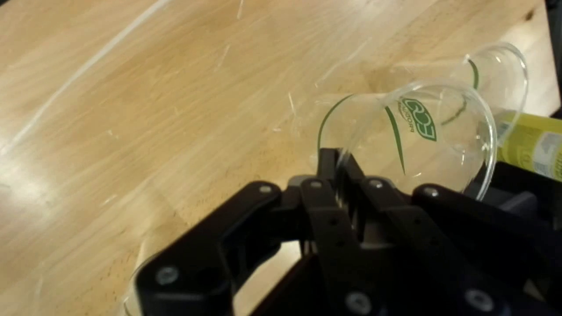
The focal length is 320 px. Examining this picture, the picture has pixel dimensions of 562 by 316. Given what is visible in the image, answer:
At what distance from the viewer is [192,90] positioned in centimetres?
28.6

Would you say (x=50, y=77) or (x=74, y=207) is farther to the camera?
(x=74, y=207)

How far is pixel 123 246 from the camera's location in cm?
30.5

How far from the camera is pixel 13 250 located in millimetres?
276

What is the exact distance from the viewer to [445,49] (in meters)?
0.36

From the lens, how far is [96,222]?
0.956ft

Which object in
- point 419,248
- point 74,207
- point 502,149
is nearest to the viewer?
point 419,248

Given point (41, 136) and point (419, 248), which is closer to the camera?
point (419, 248)

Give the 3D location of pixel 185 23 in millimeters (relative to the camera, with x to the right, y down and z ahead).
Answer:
(-80, -113, 270)

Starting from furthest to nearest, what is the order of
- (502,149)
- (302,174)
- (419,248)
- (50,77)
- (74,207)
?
(502,149), (302,174), (74,207), (50,77), (419,248)

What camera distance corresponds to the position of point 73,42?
24.9 cm

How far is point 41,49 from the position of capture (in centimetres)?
24.4

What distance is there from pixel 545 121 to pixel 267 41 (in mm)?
327

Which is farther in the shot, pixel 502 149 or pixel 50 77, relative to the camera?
pixel 502 149

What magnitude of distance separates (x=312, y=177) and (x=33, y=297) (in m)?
0.31

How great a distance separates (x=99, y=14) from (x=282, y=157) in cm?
19.7

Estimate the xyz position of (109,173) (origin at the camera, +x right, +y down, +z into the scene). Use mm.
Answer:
(-151, 13, 283)

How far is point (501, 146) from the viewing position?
39.5 cm

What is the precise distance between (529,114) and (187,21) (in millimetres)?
403

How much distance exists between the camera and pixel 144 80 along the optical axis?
271 millimetres

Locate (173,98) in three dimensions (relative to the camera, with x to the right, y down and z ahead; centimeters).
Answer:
(-9.5, -5.3, 28.3)

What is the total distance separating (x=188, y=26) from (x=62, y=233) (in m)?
0.21

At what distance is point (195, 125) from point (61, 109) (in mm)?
104
